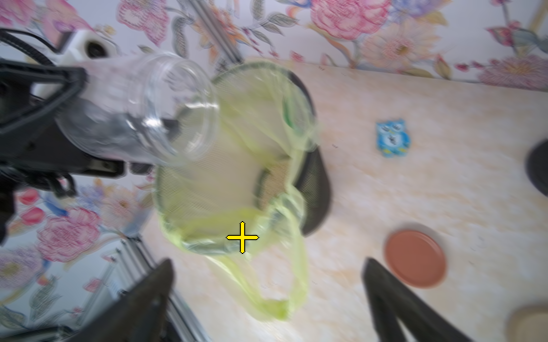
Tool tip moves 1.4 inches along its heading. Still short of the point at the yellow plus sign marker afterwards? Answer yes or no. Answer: yes
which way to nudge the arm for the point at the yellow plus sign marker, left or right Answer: left
